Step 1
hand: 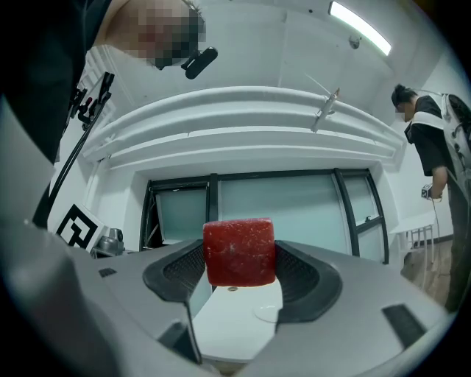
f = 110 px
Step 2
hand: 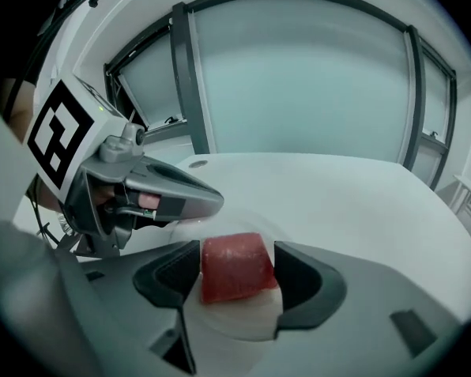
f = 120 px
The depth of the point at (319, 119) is 56.9 cm.
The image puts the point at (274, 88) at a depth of 53.8 cm.
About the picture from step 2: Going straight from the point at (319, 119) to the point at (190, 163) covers 75.8 cm.
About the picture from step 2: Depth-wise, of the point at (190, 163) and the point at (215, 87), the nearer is the point at (190, 163).
